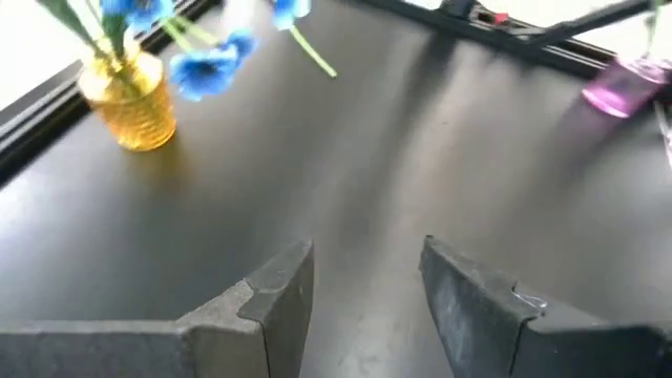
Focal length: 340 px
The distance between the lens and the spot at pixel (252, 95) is 43.2 centimeters.
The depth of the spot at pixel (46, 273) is 28.6 centimeters.
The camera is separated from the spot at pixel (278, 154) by 38.7 centimeters.
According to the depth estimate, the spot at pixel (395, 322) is 30.4 centimeters from the camera.
